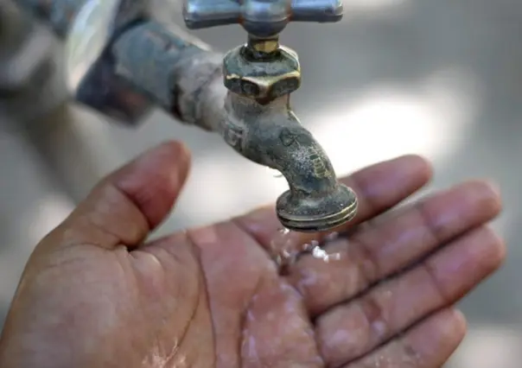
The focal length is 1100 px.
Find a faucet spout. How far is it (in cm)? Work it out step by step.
Pixel: (292, 161)
Edges: (233, 93), (339, 223)
Apparent size = sqrt((339 - 233)**2 + (223 - 93)**2) = 168 px
Real size ~ 6.1 cm
Depth = focal length * real size / apparent size = 1100 * 6.1 / 168 = 39.9 cm
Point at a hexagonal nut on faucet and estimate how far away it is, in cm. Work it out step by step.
Pixel: (262, 74)
Edges: (223, 73), (300, 75)
Apparent size = sqrt((300 - 223)**2 + (75 - 73)**2) = 77 px
Real size ~ 2.8 cm
Depth = focal length * real size / apparent size = 1100 * 2.8 / 77 = 40.0 cm
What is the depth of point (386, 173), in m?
0.504
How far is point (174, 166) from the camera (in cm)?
48.2
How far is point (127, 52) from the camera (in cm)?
47.1
